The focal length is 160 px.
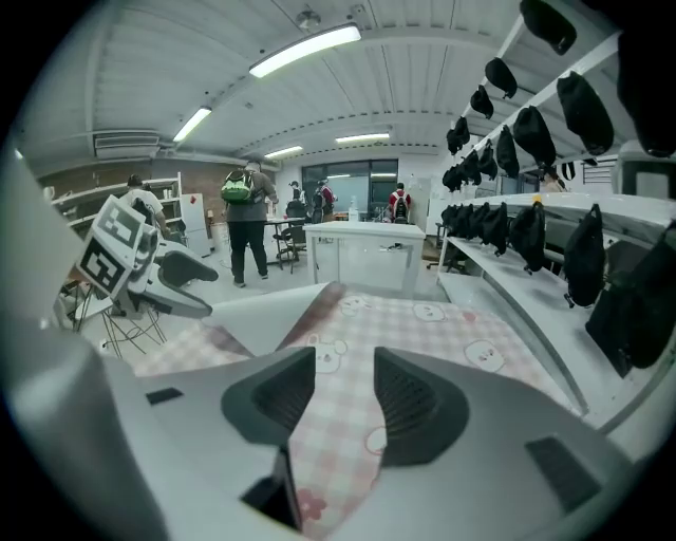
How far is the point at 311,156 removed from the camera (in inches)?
164.69

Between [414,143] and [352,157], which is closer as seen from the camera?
[414,143]

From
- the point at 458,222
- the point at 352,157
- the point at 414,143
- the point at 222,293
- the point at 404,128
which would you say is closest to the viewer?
the point at 458,222

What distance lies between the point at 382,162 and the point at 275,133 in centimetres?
286.3

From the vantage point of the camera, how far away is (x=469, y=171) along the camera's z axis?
837 millimetres

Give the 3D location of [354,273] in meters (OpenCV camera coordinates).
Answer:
(0.156, 0.020, 2.228)

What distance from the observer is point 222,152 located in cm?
285.8

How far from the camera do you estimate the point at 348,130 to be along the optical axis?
274.4 cm

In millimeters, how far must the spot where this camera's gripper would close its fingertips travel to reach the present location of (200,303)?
206

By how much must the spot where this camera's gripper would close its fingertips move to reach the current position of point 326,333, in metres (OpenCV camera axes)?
(-0.025, 0.068, 0.192)

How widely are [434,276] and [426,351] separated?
2.177 meters

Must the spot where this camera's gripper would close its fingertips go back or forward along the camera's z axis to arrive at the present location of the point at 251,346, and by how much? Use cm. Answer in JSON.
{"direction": "forward", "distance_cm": 14.9}

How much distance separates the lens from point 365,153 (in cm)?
379.2

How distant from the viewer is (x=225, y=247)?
3.212 m

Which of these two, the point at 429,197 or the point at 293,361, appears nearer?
the point at 293,361

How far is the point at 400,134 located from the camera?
111.06 inches

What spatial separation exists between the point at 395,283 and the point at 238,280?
77.49 inches

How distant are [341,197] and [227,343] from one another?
4.941 m

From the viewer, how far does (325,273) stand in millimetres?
2225

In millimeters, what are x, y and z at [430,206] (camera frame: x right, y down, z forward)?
(2192, -1644, 3546)

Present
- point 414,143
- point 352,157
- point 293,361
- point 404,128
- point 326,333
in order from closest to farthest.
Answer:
1. point 293,361
2. point 326,333
3. point 404,128
4. point 414,143
5. point 352,157

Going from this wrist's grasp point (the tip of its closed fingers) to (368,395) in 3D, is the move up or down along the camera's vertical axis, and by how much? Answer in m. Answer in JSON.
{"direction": "down", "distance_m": 0.117}

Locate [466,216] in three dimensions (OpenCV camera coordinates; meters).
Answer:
(0.888, -0.403, 0.945)

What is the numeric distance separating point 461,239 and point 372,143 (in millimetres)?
3738

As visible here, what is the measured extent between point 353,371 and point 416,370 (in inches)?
7.34

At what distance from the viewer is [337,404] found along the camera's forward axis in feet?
0.570

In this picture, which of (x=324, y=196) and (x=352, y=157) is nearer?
(x=324, y=196)
